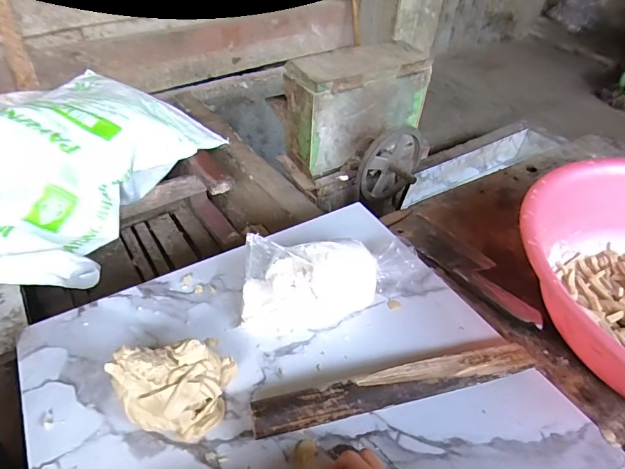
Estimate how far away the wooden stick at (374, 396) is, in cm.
43.6
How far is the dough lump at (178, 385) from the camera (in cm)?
42.0
